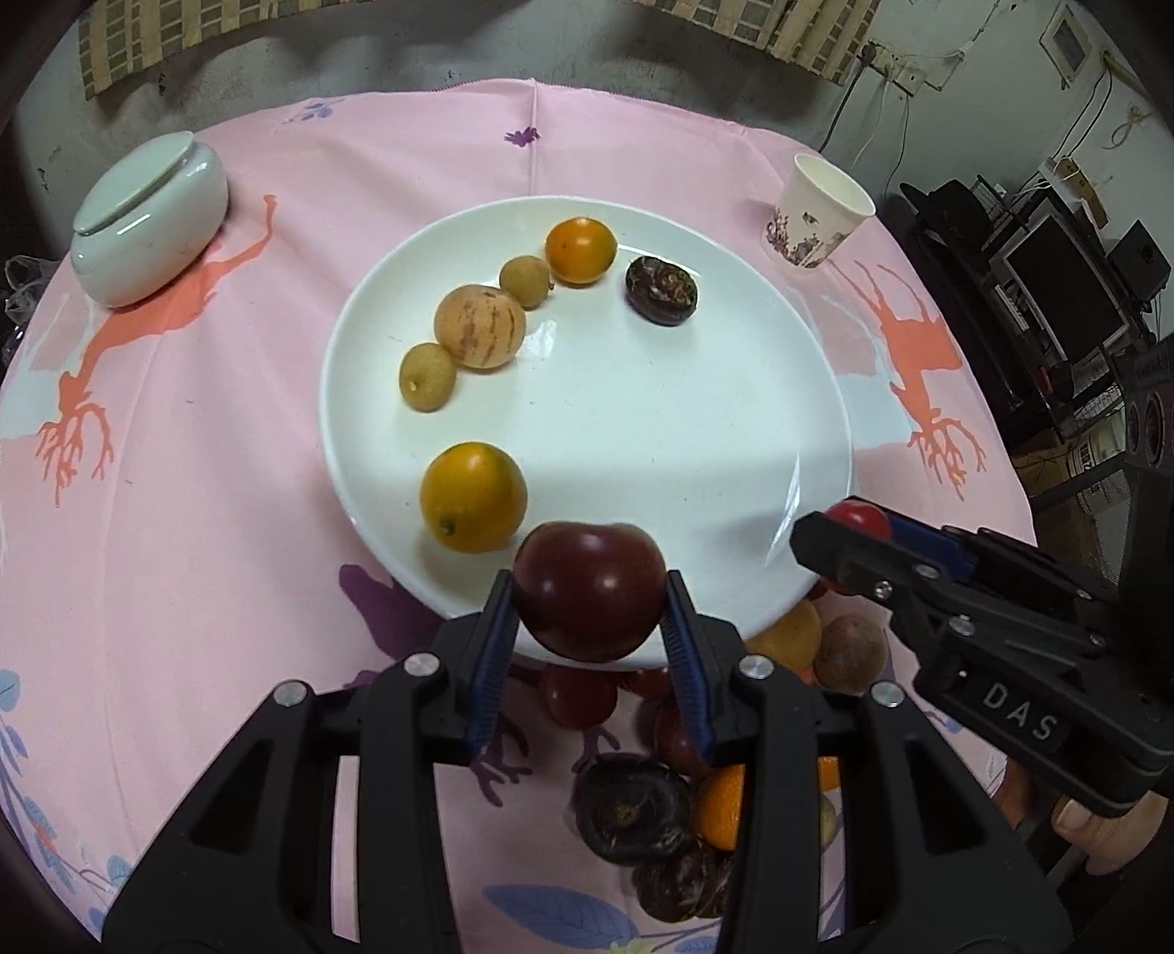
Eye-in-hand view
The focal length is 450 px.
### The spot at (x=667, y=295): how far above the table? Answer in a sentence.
It's 17 millimeters up.

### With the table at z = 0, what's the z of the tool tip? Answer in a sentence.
The tips are 51 millimeters up.

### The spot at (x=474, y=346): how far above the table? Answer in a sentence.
Its height is 26 millimeters.

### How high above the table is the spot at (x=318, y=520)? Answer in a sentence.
It's 0 millimeters up.

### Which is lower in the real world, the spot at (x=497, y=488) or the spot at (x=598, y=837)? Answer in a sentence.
The spot at (x=598, y=837) is lower.

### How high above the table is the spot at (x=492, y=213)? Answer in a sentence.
Its height is 21 millimeters.

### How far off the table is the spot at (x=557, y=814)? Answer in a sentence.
Its height is 0 millimeters.

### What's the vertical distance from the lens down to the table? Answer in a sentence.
The camera is at 182 millimeters.

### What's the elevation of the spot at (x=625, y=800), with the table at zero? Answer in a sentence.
Its height is 20 millimeters.

